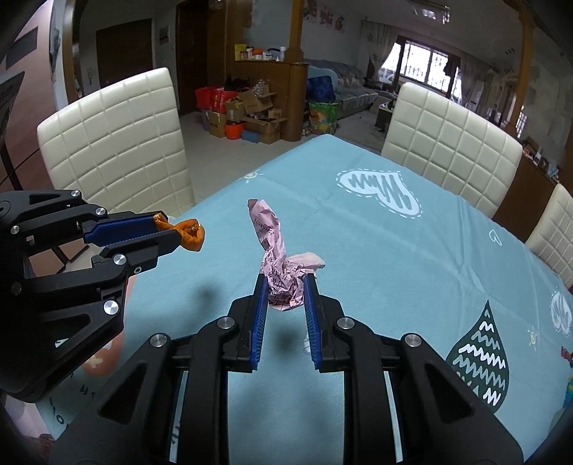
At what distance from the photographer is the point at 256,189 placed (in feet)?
1.131

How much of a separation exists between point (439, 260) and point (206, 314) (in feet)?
1.031

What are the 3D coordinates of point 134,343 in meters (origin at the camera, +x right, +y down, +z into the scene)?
(-0.153, 0.115, 0.163)

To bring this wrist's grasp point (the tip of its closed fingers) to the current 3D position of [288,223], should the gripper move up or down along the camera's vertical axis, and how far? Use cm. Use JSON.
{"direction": "up", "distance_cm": 4.5}

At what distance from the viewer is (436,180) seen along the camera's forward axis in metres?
0.501

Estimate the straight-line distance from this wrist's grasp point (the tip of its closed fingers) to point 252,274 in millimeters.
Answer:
115

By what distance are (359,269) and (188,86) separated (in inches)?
147.86

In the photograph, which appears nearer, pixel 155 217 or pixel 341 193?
pixel 155 217

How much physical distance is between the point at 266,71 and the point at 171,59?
1967mm

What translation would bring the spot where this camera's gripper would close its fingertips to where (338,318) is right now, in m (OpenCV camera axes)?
(0.020, -0.001, -0.048)

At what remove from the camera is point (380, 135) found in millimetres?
2704

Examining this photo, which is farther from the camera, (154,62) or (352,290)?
(154,62)

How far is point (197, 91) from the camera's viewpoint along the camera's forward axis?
6.941 ft

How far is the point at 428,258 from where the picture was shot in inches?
10.52

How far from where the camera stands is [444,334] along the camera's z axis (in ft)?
0.616

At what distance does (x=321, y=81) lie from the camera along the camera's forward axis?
7.104ft

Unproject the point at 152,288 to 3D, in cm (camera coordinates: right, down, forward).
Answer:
(-15.1, 6.6, 21.0)

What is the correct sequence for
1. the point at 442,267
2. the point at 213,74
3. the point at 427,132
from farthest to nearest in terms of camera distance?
the point at 213,74
the point at 427,132
the point at 442,267

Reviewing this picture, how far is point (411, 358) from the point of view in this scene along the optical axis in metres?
0.055

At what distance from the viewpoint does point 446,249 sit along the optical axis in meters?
0.280

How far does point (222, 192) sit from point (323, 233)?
0.171m

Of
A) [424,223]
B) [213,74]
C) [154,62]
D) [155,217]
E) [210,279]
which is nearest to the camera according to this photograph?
[155,217]

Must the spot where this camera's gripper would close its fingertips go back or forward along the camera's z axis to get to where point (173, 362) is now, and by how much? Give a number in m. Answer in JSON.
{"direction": "back", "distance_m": 0.068}

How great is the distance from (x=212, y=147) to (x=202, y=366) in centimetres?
233.0

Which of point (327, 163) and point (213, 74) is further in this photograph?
point (213, 74)

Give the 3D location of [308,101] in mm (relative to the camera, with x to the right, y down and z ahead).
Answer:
(259, -1492, 2262)
